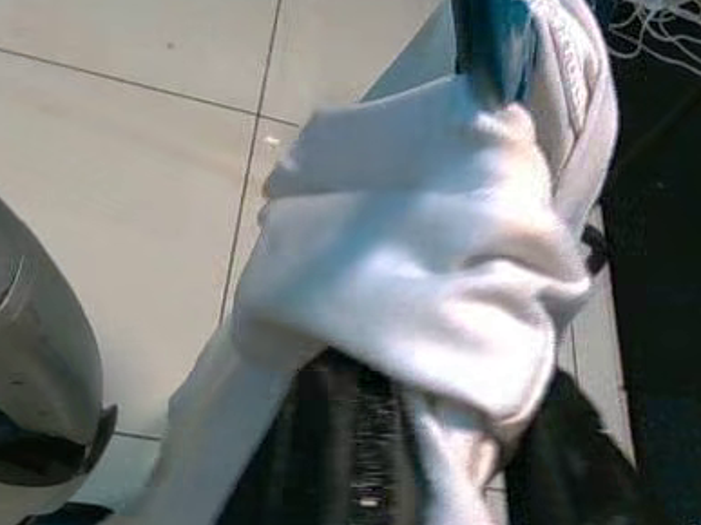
**Which is at less depth: the spot at (468, 149) or the spot at (28, 334)?**
The spot at (468, 149).

**Estimate depth: the spot at (482, 453). Use cm.**
8.2 cm.

**Which is nearest the camera out of the spot at (384, 118) and the spot at (415, 361)?**
The spot at (415, 361).

**The spot at (247, 294) or the spot at (489, 382), farther from camera?**
The spot at (247, 294).

